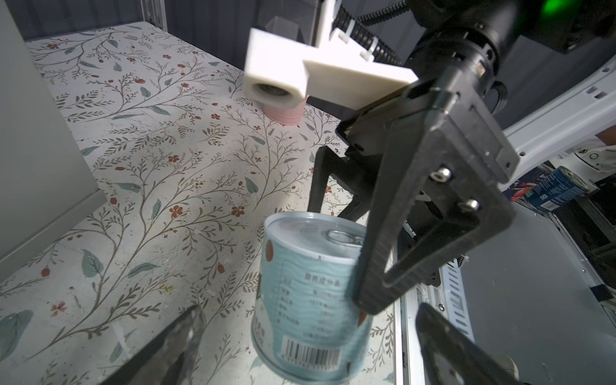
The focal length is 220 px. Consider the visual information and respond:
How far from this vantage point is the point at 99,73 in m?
0.383

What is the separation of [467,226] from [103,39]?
67.8 cm

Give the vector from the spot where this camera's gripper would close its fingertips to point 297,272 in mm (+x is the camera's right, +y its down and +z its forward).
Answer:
(-4, -16, 6)

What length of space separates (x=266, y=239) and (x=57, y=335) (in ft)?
0.715

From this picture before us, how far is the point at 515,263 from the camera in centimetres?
45.4

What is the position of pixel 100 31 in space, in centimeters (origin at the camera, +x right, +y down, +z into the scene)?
(-44.0, -31.8, 45.8)

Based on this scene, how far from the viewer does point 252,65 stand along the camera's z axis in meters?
0.096

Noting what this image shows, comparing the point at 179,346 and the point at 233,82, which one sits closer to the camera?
the point at 179,346

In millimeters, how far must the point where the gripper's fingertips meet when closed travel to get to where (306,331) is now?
12

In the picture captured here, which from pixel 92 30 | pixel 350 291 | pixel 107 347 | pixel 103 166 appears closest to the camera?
pixel 350 291

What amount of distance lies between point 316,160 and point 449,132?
10.3 centimetres

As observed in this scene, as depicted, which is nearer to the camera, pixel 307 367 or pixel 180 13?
pixel 307 367

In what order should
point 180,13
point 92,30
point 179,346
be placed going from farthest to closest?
point 180,13
point 92,30
point 179,346

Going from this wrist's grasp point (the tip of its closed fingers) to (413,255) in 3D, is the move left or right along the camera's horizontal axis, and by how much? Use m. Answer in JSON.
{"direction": "right", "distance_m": 0.051}

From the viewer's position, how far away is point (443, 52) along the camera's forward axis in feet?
0.414

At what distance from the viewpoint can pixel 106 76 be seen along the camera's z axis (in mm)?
384

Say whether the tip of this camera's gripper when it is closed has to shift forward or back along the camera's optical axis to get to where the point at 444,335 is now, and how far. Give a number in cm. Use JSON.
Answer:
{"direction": "back", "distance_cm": 1.9}

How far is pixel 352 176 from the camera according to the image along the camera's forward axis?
7.05 inches

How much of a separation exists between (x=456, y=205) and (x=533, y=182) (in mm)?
743

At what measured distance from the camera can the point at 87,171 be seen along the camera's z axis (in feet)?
0.726

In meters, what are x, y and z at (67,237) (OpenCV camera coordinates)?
(-0.250, 0.044, 0.224)

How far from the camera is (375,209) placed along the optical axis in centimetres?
9.5

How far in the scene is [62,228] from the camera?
8.63 inches

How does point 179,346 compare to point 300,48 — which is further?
point 300,48

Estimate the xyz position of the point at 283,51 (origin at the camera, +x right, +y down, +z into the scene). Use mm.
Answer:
(-12, -60, 99)

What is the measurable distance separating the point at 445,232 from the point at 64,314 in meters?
0.304

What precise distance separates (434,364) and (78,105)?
502mm
